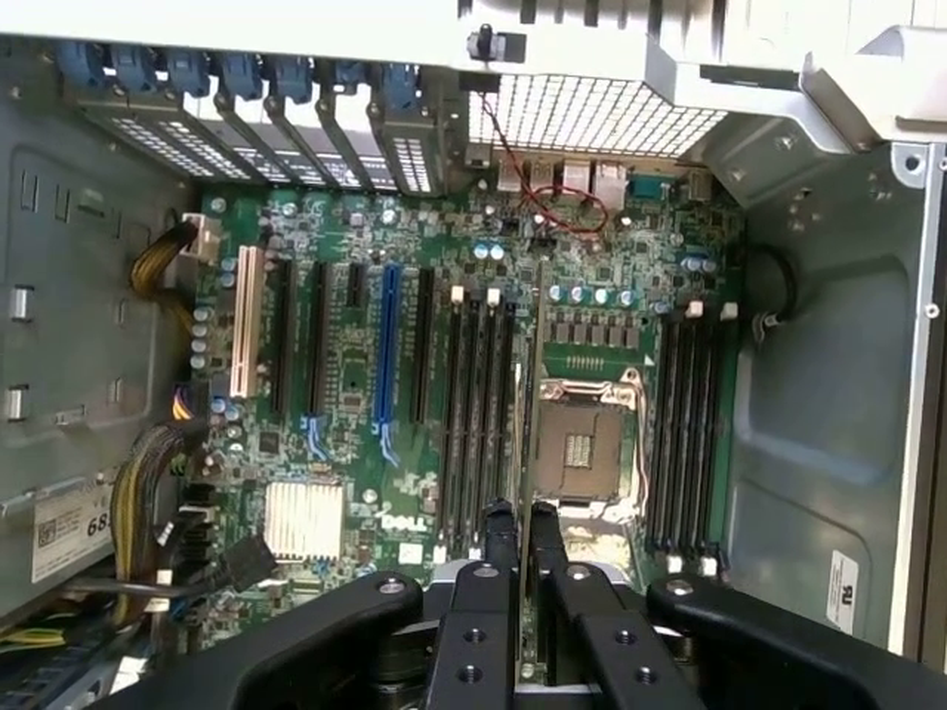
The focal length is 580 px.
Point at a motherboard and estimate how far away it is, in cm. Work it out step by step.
Pixel: (409, 361)
Edges: (208, 416), (732, 402)
Size in pixels = sqrt((732 - 208)^2 + (416 - 402)^2) = 524 px
True size ≈ 30.9 cm
Depth = focal length * true size / size in pixels = 580 * 30.9 / 524 = 34.2 cm
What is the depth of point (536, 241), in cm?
33.8
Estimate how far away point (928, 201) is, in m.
0.20
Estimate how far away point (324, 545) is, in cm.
33.8
